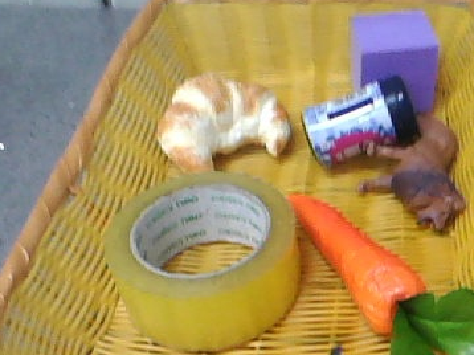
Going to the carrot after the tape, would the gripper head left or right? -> Right.
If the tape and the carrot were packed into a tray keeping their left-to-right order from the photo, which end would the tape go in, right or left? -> Left.
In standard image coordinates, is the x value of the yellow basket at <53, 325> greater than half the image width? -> No.
